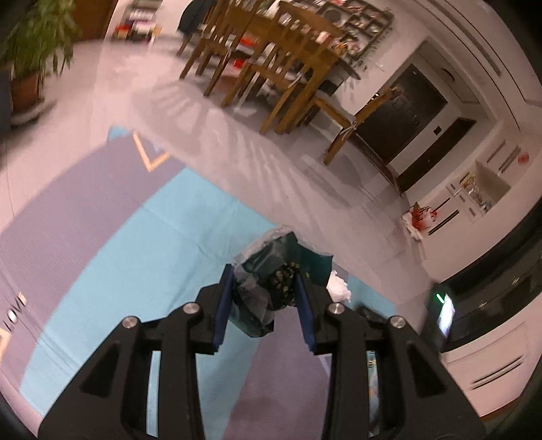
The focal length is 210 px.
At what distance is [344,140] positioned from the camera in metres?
1.497

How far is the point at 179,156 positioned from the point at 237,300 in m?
0.874

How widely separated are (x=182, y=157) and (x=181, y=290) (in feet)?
2.480

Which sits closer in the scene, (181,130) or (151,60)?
(181,130)

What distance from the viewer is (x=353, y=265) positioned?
1.059m

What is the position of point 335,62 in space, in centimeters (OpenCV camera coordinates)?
(48.7, -104.8, 103.8)

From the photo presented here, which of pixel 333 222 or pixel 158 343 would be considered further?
pixel 333 222

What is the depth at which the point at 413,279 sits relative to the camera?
1472 millimetres

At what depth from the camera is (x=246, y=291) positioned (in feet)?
0.371

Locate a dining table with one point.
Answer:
[323,58]

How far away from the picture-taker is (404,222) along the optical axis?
2199 mm

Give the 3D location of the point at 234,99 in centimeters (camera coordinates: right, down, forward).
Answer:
(-23.0, -100.2, 154.0)

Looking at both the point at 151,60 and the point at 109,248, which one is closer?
the point at 109,248

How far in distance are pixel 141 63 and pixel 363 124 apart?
13.032 ft

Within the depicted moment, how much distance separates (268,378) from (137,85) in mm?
1617

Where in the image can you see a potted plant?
(30, 50)

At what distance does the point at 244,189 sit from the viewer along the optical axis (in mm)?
945

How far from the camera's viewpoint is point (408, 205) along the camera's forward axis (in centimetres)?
271.2

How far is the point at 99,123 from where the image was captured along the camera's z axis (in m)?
0.687
